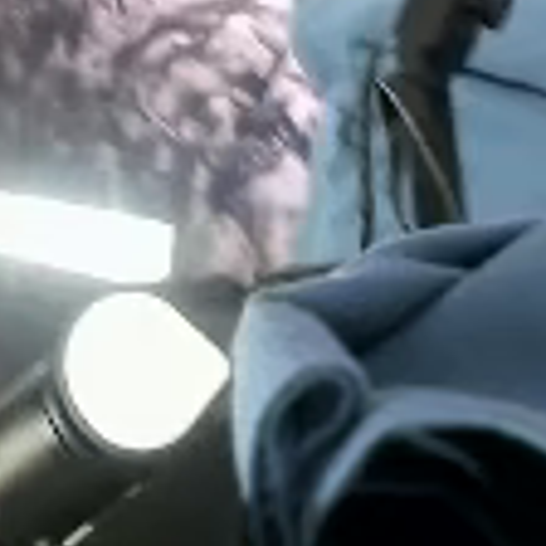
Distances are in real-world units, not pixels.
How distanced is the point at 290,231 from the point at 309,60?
9.8cm

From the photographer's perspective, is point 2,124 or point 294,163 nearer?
point 294,163

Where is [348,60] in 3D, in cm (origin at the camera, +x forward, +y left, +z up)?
(57.0, -3.8, 10.8)

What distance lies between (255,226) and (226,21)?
12.7 centimetres

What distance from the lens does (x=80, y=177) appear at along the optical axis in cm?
80.6

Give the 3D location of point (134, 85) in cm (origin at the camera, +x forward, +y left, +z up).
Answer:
(75.0, 9.3, 12.6)

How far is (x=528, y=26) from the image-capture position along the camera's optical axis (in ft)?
1.650

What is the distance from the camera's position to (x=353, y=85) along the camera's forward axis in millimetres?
576

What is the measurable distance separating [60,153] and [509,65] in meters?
0.408

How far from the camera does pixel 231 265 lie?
2.244 feet

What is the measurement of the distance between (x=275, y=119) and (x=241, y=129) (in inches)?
1.19

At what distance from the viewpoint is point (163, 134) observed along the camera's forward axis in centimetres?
73.0

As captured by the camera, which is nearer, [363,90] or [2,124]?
[363,90]

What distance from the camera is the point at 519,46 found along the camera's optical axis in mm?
506

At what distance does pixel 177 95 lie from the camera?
2.343 feet

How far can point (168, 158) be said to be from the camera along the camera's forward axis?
72.6 cm

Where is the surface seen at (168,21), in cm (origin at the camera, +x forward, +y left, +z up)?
(72.1, 6.8, 16.2)

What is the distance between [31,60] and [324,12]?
333 millimetres

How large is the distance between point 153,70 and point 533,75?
12.03 inches

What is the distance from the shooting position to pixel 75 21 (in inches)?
31.67

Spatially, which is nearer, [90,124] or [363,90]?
[363,90]
